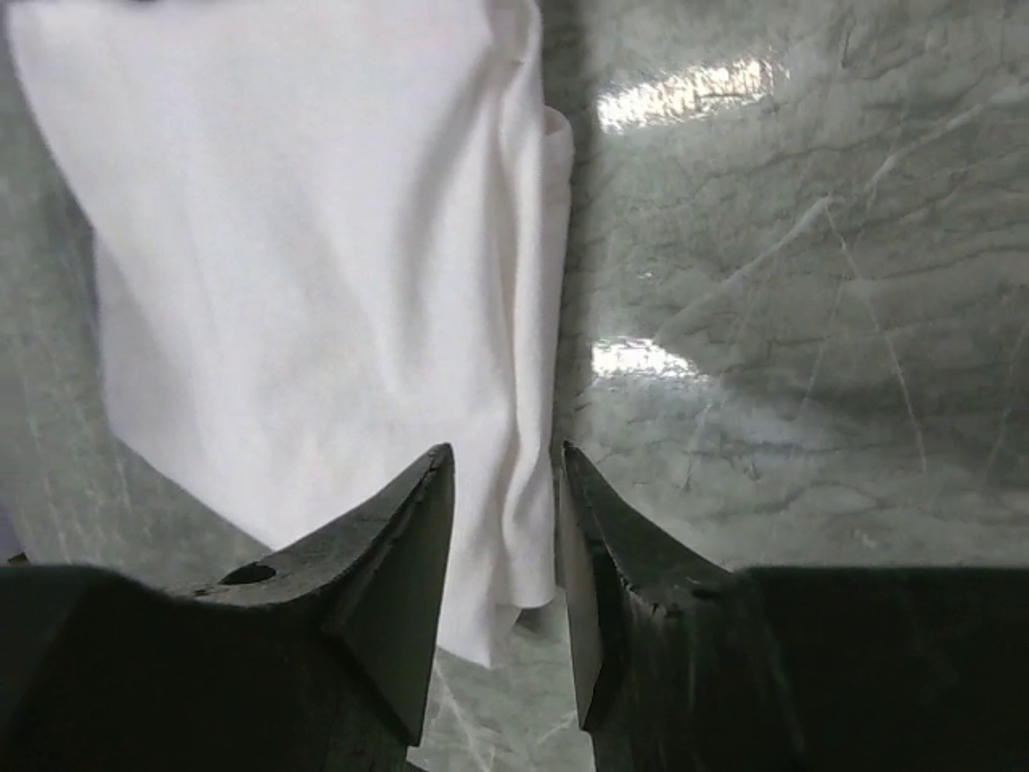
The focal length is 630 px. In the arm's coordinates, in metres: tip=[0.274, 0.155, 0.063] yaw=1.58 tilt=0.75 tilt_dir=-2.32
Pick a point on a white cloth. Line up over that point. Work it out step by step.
White cloth: at (319, 185)
Going straight down, the gripper lands at: (611, 388)
Offset right in the image ≈ -0.094 m
Offset up in the image ≈ 0.057 m
Image right, in the arm's axes = (cos(yaw), sin(yaw)) = (cos(1.58), sin(1.58)) = (-0.009, 1.000)
Image up, in the arm's axes = (-sin(yaw), cos(yaw)) = (-1.000, -0.009)
Move = offset right · image right + offset up · image up = -0.094 · (-0.009, 1.000) + 0.057 · (-1.000, -0.009) = (-0.056, -0.095) m
Goal = tip + move = (0.274, 0.155) + (-0.056, -0.095) = (0.218, 0.060) m
Length of the move = √((-0.056)² + (-0.095)²) = 0.110 m
Lined up before the move (within 0.02 m)? 0.110 ≥ 0.02, so no
